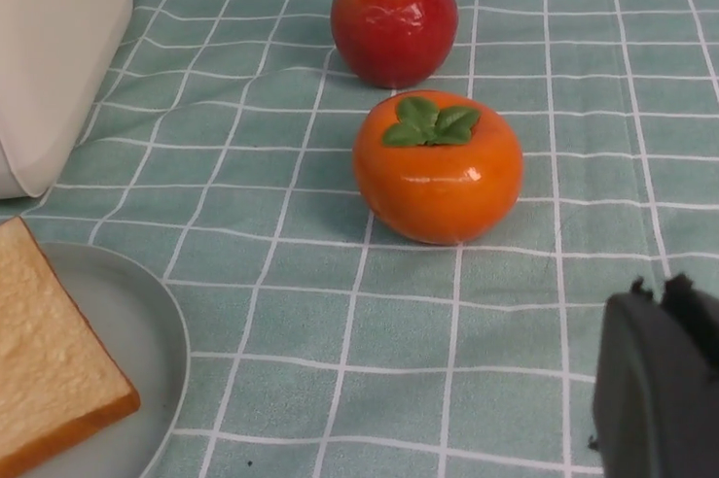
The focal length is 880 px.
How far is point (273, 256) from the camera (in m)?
0.454
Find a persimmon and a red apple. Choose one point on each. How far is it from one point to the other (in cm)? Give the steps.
Persimmon: pixel (437, 149), depth ≈ 41.7 cm
Red apple: pixel (394, 3), depth ≈ 52.1 cm
Gap in the image plane ≈ 8.6 cm
Depth gap = 52.1 − 41.7 = 10.4 cm
Total distance = √(gap in the image plane² + depth gap²) = √(8.6² + 10.4²) = 13.5 cm
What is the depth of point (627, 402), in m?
0.090
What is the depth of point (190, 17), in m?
0.683
